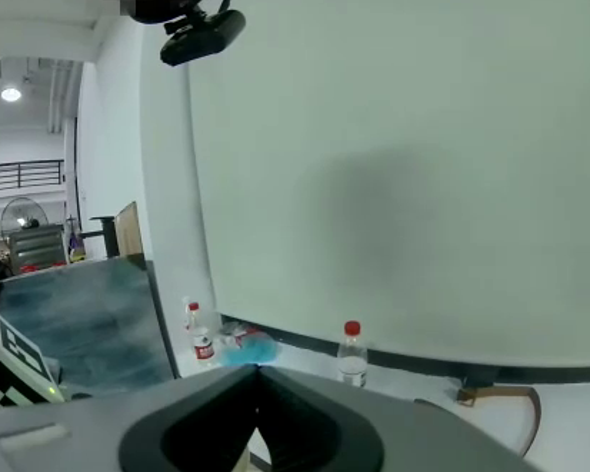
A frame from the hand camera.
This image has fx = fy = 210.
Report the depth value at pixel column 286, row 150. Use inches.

22 in

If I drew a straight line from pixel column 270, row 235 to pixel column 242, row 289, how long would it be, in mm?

238 mm

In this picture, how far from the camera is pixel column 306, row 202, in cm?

55 cm

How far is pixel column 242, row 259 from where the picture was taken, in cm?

70 cm

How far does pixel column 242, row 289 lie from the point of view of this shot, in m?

0.71 m

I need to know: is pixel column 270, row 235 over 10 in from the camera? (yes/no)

yes

